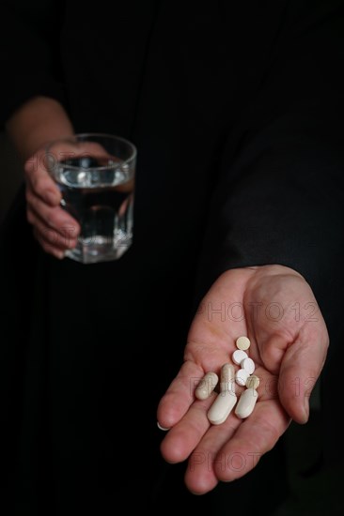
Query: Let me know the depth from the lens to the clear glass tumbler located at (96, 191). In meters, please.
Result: roughly 0.713 meters
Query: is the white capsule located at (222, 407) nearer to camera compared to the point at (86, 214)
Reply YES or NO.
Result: YES
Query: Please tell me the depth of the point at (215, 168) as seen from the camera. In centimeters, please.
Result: roughly 76.2 centimeters
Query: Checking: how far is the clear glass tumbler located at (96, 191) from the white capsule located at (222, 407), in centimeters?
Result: roughly 22.9 centimeters
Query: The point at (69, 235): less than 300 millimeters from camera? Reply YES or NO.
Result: NO
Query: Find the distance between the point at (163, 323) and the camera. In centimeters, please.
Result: roughly 83.5 centimeters
